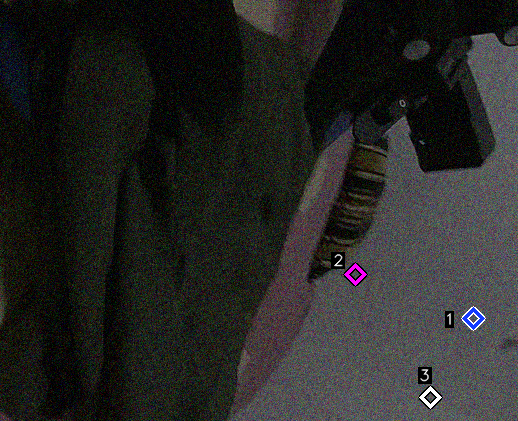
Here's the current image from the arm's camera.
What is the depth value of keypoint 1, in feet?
4.1 feet
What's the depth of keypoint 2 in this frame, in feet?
4.6 feet
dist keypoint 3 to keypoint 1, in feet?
1.1 feet
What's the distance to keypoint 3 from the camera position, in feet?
4.2 feet
